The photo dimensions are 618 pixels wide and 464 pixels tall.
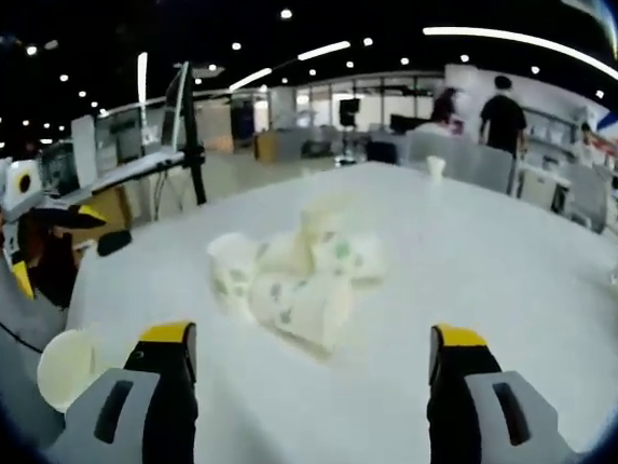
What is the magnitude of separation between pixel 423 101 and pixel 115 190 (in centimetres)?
556.3

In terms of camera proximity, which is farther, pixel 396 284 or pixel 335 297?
pixel 396 284

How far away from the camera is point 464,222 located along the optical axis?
1.439ft

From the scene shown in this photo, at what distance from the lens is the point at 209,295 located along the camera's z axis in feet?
0.900

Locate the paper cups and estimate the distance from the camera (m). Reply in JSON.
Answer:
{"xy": [296, 280], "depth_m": 0.211}

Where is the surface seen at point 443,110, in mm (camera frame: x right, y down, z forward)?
(1587, -1418, 2068)

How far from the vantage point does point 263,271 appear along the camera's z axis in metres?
0.234

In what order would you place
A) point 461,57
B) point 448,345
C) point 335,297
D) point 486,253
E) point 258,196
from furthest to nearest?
point 461,57
point 258,196
point 486,253
point 335,297
point 448,345

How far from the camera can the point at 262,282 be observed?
0.218m

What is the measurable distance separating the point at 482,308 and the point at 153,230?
0.649 m

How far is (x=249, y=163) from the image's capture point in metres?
5.260

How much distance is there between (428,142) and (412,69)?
12.660 feet

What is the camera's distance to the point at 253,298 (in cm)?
21.8

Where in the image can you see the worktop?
(513, 289)

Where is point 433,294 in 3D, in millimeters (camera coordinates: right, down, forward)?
(161, 82, 260)

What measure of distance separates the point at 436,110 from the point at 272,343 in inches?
111.18

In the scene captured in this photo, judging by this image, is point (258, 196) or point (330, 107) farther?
point (330, 107)

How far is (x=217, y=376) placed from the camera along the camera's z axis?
17.2 cm

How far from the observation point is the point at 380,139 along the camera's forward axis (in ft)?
14.315
